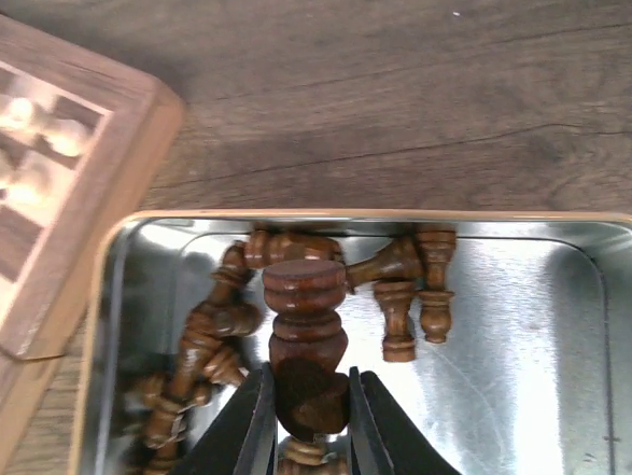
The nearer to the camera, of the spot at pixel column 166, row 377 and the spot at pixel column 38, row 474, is the spot at pixel column 166, row 377.
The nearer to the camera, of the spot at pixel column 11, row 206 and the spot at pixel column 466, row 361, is the spot at pixel column 466, row 361.
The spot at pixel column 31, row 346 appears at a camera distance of 187 millimetres.
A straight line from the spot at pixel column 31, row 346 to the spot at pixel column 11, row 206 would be 69 millimetres long.
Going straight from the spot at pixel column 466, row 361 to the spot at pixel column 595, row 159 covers 97 millimetres.
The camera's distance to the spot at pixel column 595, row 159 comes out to 172 millimetres.
